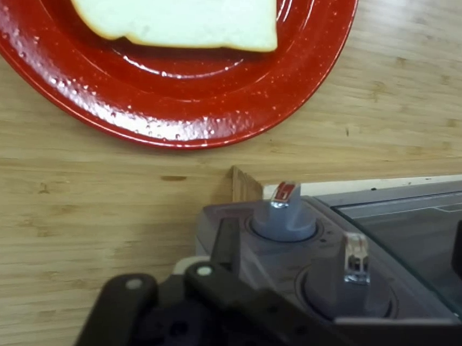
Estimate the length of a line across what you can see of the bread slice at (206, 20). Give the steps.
Real span ≈ 12.3 cm
Endpoints: (83, 20), (275, 20)
Span in pixels = 275 - 83 = 192 px
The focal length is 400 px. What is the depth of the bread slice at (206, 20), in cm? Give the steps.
Depth = focal length × real span / span in pixels = 400 × 12.3 / 192 = 25.6 cm
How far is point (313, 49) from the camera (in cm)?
30.2
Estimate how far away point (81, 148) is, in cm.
26.7
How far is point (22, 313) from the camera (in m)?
0.283
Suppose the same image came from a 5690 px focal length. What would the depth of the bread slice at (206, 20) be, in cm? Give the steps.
Depth = focal length × real span / span in pixels = 5690 × 12.3 / 192 = 364.5 cm
